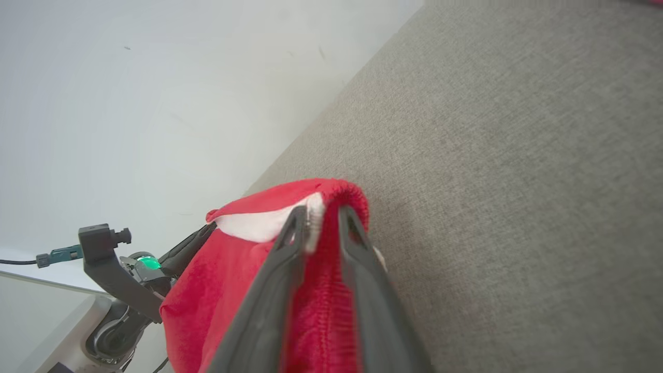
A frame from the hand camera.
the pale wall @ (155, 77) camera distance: 39.4 centimeters
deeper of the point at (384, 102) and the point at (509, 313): The point at (384, 102)
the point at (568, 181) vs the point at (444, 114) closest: The point at (568, 181)
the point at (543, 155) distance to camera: 9.1 centimeters
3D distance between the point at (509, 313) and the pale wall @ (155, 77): 50.5 centimeters
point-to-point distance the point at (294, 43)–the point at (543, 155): 36.1 centimeters
